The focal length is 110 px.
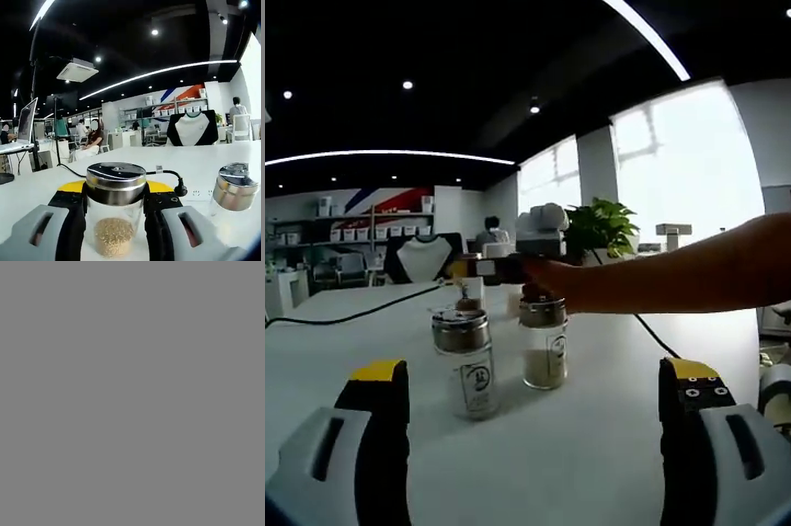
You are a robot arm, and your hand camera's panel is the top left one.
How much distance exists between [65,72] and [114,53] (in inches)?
55.83

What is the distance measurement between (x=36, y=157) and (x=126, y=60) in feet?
11.201

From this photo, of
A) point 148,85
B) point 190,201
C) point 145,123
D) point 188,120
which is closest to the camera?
point 190,201

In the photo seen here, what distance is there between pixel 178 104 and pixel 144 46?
2.803m

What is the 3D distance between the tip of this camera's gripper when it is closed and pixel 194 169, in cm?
33.3

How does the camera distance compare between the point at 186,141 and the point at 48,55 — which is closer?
the point at 186,141

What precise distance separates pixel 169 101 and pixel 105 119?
308.2cm

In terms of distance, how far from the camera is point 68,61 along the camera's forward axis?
213.5 centimetres

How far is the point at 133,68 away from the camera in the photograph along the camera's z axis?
353.8cm

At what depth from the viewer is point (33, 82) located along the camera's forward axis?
1.609 feet

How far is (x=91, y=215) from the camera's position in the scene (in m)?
0.085

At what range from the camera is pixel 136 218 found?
0.295ft

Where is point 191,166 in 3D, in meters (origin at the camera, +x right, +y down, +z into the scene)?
(0.237, 0.136, 0.382)

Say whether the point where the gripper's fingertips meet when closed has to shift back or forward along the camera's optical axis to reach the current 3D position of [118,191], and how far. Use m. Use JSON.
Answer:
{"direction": "back", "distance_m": 0.048}

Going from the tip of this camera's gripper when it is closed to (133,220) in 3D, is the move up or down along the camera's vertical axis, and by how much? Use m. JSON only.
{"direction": "down", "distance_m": 0.031}

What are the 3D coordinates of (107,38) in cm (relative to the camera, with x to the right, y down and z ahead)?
(-44.8, -210.4, 197.1)

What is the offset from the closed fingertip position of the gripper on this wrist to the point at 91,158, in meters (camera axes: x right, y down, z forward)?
(-0.215, 0.109, 0.497)

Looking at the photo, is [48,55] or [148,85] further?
[148,85]

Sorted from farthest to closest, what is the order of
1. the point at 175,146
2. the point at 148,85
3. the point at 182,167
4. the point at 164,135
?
the point at 148,85 > the point at 164,135 > the point at 175,146 > the point at 182,167

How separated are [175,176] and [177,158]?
0.208 meters

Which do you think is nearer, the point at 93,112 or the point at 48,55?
the point at 48,55

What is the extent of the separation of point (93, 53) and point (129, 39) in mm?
1036

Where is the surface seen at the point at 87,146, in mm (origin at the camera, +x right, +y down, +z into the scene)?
(-805, 308, 2059)

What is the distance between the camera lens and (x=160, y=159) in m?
0.536

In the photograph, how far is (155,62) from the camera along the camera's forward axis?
124.98 inches

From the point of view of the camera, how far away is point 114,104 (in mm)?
5480

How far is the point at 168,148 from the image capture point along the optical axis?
0.764m
